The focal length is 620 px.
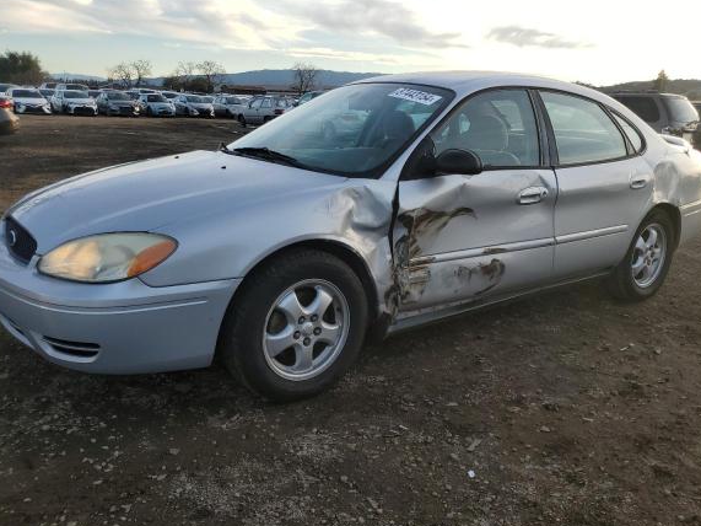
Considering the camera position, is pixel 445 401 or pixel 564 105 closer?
pixel 445 401

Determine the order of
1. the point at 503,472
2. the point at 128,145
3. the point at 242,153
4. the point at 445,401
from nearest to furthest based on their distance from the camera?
the point at 503,472, the point at 445,401, the point at 242,153, the point at 128,145

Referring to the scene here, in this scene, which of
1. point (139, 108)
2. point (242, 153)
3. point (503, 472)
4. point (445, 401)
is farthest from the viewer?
point (139, 108)

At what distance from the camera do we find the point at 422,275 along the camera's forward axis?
3209 millimetres

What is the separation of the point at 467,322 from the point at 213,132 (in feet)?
67.3

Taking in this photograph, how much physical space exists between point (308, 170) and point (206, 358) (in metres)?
1.10

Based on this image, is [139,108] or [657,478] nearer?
[657,478]

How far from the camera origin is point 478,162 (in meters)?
3.11

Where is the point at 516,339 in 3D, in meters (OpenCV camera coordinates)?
(1.03, 0.48, 3.87)

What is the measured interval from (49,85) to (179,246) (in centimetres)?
6177

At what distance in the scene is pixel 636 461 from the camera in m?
2.67

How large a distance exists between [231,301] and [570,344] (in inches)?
88.1

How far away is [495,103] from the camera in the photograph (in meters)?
3.62

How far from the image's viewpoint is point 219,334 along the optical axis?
106 inches

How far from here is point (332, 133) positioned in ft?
11.8

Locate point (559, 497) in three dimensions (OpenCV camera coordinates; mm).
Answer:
(806, 903, 2404)

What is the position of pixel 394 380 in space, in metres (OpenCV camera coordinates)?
(0.23, 0.61, 3.24)

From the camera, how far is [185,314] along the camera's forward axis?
255cm

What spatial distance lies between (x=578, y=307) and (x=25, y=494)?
12.0ft

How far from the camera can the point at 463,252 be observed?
336cm

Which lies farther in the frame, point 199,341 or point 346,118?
point 346,118

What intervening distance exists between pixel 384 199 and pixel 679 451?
175 centimetres

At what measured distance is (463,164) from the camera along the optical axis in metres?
3.08
